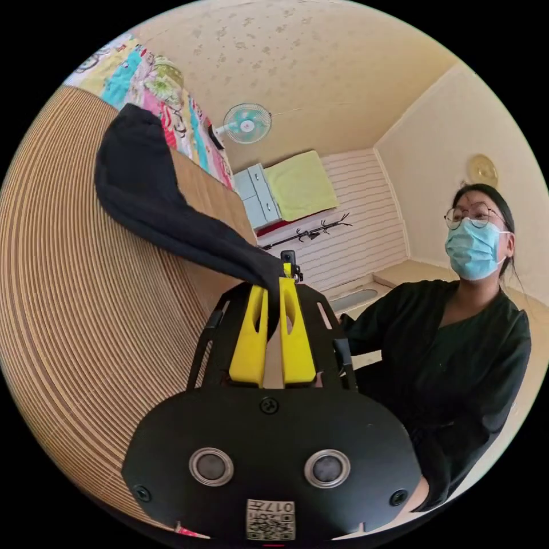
> Please compute the straight-line distance between pixel <387, 263> and pixel <381, 218>. Report lengths in metres. Tell me briefly.
The actual distance between pixel <387, 263> and pixel <381, 218> is close to 0.95 metres.
> Any idea how far pixel <302, 172> is from pixel <293, 204>? Report lengths in metres. Tell me briefly.
The straight-line distance between pixel <302, 172> and pixel <293, 204> is 0.60 metres.
> Where along the depth axis is pixel <420, 235>, counting from the camera? Report lengths in metres. Tell me briefly.
In this image, the depth of pixel <420, 235> is roughly 2.35 metres.
> What's the distance to pixel <302, 172> from the camera position? Report lengths in metres. Tell me briefly.
The estimated depth of pixel <302, 172> from the camera is 2.33 metres.
